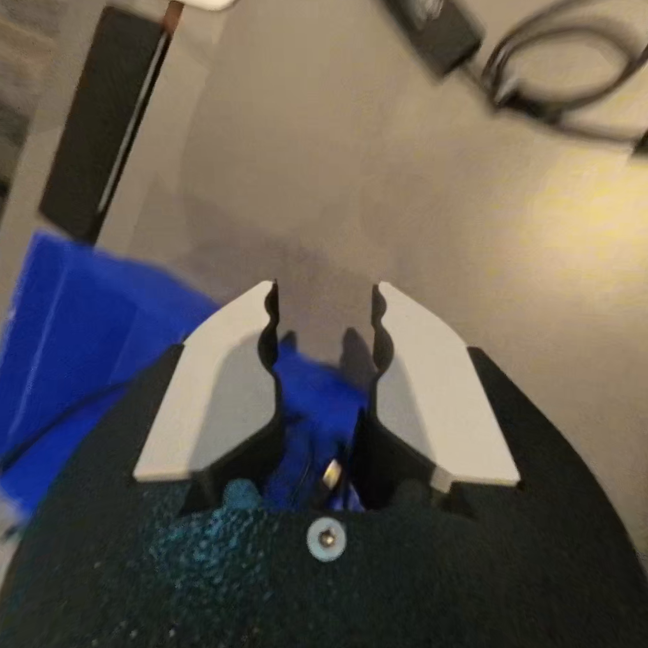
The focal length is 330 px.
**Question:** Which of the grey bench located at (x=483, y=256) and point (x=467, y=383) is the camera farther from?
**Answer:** grey bench located at (x=483, y=256)

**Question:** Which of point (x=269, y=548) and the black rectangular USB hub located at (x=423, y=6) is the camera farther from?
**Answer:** black rectangular USB hub located at (x=423, y=6)

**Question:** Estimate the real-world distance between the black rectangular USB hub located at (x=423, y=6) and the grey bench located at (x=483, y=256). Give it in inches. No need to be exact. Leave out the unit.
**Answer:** 7

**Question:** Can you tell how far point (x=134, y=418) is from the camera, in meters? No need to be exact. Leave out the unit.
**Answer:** 0.07

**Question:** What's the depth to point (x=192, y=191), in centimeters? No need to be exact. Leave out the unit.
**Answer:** 32

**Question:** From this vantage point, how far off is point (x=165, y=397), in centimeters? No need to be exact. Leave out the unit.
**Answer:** 8

